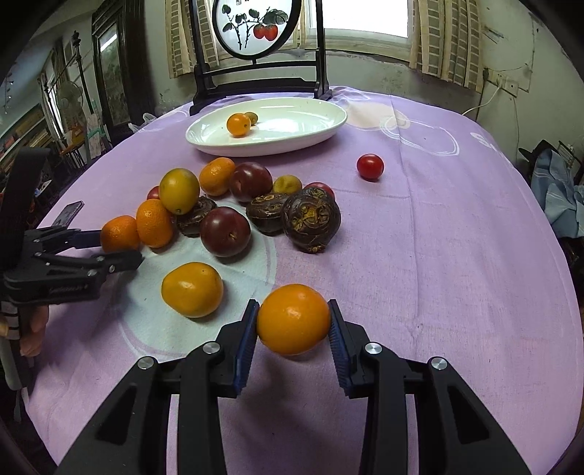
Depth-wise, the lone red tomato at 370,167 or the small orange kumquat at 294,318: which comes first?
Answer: The small orange kumquat is closest.
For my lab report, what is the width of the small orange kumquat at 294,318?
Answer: That'd be about 3.6 cm.
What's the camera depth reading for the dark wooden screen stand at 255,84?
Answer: That's 45.9 cm.
